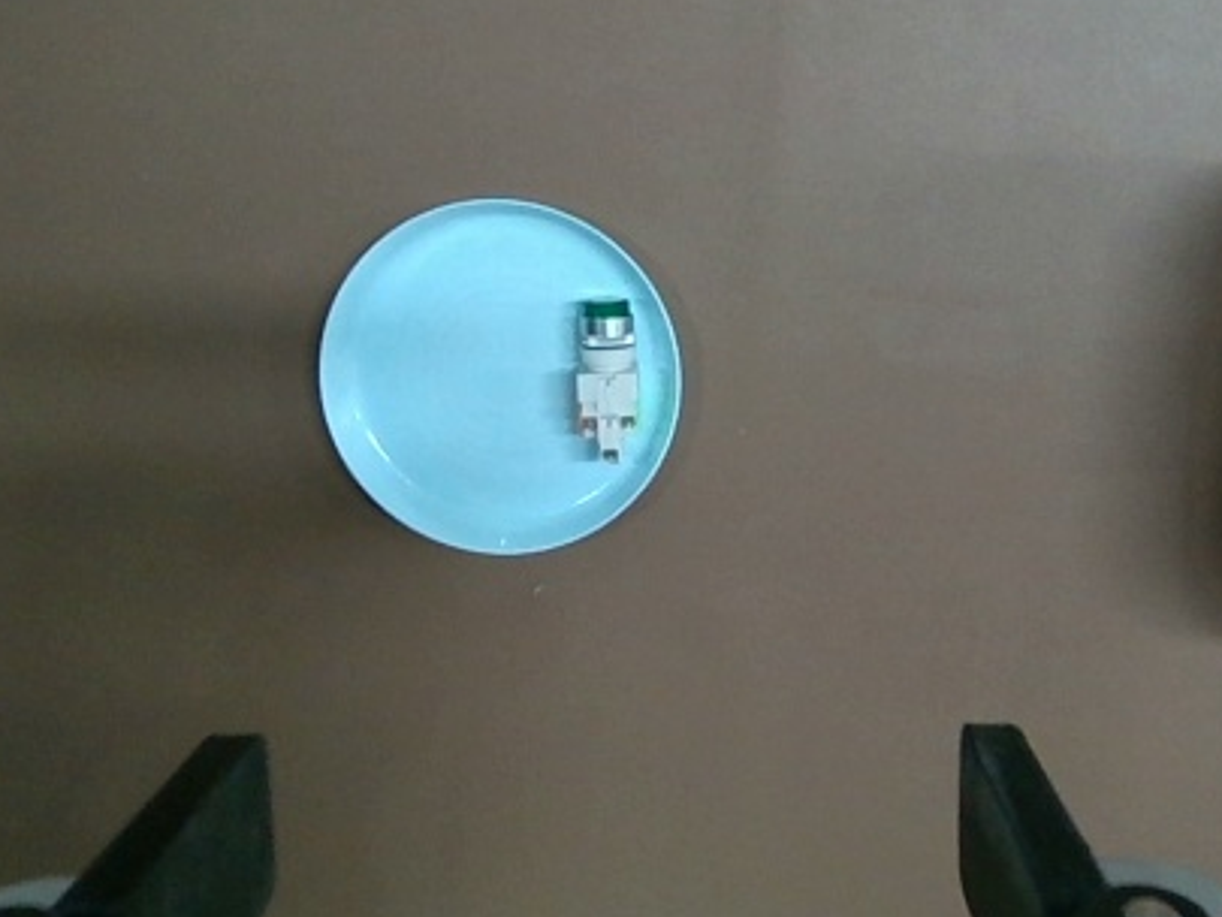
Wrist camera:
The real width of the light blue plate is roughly 7.3 inches.
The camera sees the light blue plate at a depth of 23.8 inches.
